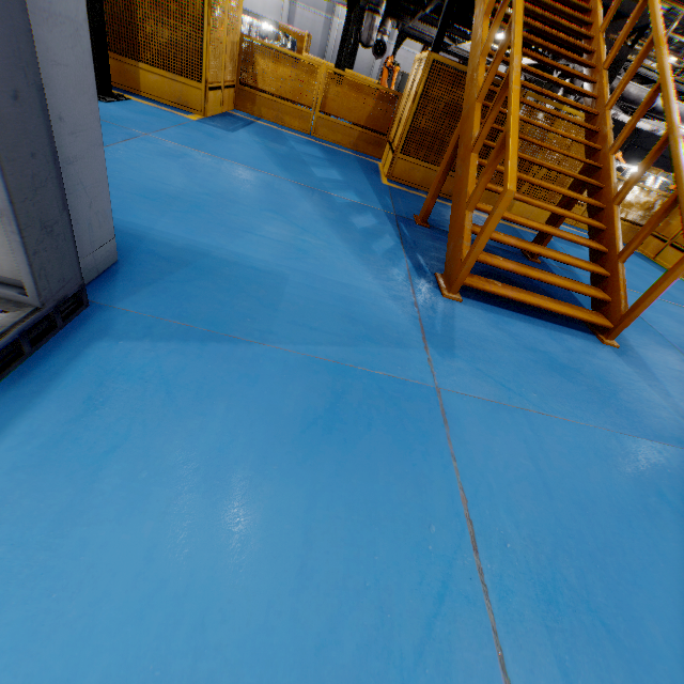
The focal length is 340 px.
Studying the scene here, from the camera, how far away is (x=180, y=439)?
171 cm

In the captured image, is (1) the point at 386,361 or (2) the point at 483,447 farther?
(1) the point at 386,361

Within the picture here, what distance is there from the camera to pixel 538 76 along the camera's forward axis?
5.36 metres

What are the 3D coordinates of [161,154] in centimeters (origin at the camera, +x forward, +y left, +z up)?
(470, 247, 258)

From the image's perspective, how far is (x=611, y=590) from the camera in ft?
5.79

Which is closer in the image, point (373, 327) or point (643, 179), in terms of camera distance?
point (373, 327)

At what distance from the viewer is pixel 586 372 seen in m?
3.46

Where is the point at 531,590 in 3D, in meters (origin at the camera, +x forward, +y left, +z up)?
(1.65, -0.91, -1.20)

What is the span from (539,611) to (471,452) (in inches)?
32.4

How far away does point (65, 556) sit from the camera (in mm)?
1252

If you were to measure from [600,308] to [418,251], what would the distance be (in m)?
2.41

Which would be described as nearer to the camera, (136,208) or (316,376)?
(316,376)

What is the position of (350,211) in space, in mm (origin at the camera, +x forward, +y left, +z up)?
(5180, -121, 1983)

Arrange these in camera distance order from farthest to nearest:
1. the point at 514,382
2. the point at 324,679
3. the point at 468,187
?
the point at 468,187, the point at 514,382, the point at 324,679

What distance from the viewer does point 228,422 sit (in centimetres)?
186

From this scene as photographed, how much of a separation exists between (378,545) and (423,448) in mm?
681

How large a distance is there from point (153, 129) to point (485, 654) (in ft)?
23.3

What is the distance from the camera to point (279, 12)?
90.0 feet

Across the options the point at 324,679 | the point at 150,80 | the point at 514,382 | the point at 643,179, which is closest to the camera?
the point at 324,679

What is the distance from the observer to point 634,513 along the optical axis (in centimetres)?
221

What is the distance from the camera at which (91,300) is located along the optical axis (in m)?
2.25

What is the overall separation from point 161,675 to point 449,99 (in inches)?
338

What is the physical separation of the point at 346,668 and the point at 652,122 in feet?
70.8
